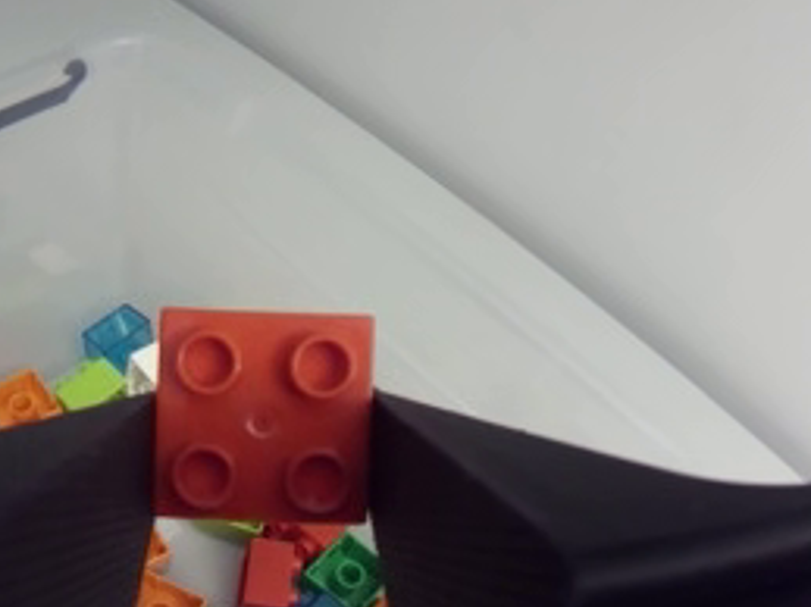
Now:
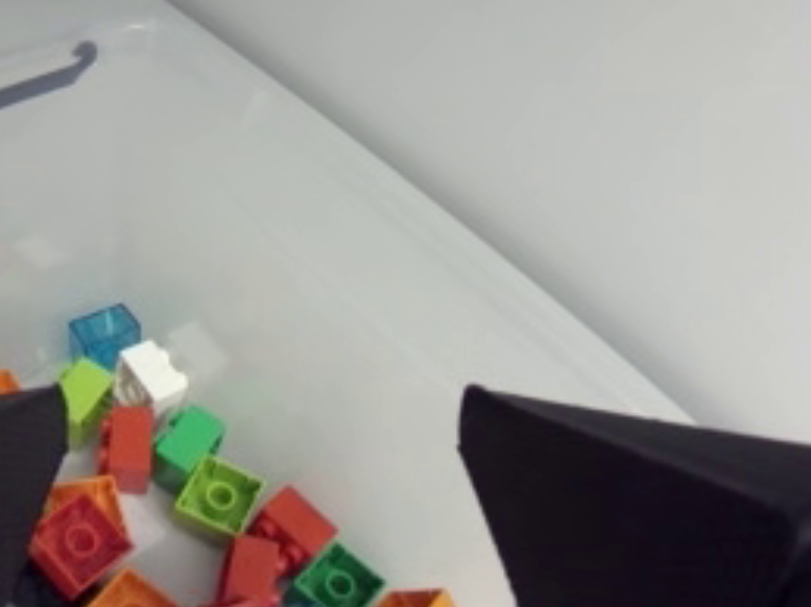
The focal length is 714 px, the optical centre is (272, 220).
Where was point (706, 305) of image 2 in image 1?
[717, 281]
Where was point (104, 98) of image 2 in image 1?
[99, 113]
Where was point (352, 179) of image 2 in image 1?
[336, 183]
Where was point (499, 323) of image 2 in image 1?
[483, 320]
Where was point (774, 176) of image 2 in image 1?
[780, 150]
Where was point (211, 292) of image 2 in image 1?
[214, 294]
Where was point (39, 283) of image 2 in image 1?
[49, 291]
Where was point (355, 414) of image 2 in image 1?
hidden
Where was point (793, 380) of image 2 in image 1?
[808, 354]
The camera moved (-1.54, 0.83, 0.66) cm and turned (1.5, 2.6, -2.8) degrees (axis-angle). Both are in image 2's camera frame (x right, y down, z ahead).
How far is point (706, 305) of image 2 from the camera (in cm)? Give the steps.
In image 1: (717, 281)
Lens distortion: too large to triangulate
Depth ≈ 40.3 cm
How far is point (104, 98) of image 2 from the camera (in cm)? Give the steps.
In image 1: (99, 113)
Lens distortion: small
Without the rotation = (99, 113) rotated by (-1.5, -2.6, 2.8) degrees = (70, 122)
Shift in x = 70 - 104 = -34 px
Pixels from centre = 70 - 272 = -202 px
Depth = (focal length · move right - pixels from centre · move ahead) / shift = (714 · (-1.54) - (-202) · 0.66) / (-34) = (-1099.56 - (-133.32)) / (-34) = -966.24 / (-34) = 28.4 cm
